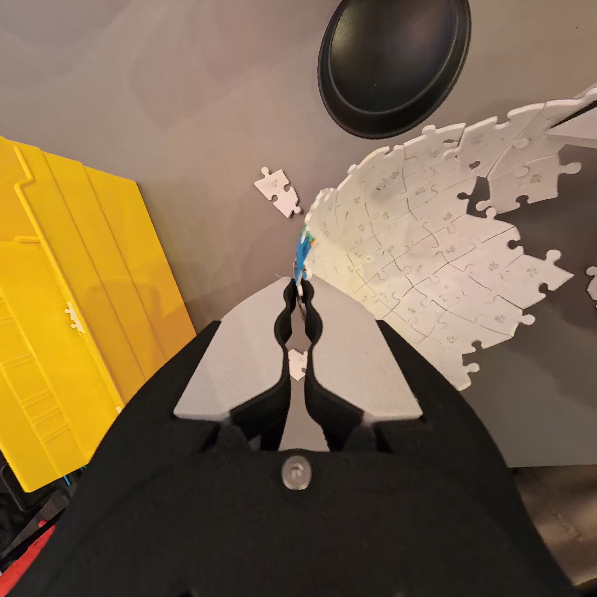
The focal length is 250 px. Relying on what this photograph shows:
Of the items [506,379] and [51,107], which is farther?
[51,107]

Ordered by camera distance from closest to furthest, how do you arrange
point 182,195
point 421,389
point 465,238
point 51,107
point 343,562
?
point 343,562, point 421,389, point 465,238, point 182,195, point 51,107

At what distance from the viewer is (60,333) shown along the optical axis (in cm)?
31.3

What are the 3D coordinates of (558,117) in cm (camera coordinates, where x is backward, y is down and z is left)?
(-10.2, -7.3, -10.6)

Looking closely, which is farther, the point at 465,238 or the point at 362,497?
the point at 465,238

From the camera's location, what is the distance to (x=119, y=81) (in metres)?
0.225

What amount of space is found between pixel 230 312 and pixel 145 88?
0.818 feet

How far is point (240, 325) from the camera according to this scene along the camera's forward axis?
9.2cm

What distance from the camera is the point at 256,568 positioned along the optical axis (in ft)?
0.125

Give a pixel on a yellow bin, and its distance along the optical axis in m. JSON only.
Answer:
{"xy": [80, 290], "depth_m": 0.170}

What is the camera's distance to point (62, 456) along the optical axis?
0.293 meters

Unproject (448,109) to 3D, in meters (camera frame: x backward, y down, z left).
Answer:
(-0.160, -0.121, -0.096)

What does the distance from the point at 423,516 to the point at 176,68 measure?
0.306m

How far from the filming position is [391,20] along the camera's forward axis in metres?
0.147

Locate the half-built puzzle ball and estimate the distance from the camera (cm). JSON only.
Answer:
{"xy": [420, 258], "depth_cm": 16.7}

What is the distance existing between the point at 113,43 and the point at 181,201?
14.1 cm

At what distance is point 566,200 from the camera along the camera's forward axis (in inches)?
6.03

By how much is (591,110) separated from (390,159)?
71 mm

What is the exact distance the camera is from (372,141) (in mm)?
177
